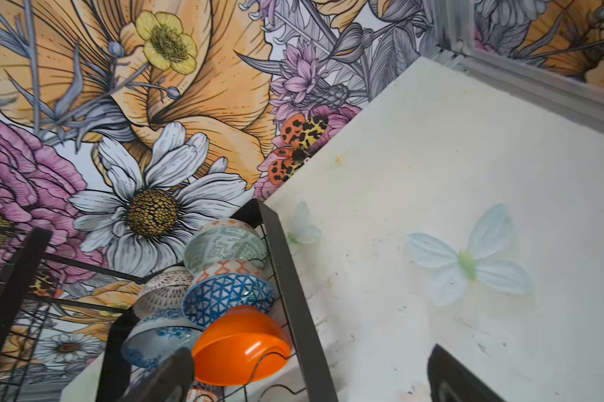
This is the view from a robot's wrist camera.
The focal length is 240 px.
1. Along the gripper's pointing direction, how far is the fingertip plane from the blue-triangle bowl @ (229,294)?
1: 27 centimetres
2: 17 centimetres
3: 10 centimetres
2: 17 centimetres
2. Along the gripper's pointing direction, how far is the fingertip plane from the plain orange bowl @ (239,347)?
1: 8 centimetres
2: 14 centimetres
2: 14 centimetres
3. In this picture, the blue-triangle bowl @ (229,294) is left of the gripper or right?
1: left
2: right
1: left
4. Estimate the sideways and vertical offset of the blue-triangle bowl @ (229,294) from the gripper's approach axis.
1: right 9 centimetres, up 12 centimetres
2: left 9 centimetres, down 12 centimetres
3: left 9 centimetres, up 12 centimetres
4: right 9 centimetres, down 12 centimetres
2: left 9 centimetres, down 12 centimetres
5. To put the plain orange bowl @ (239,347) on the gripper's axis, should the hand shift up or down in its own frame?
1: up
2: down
2: down
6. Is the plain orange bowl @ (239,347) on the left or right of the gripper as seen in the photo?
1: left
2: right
1: left
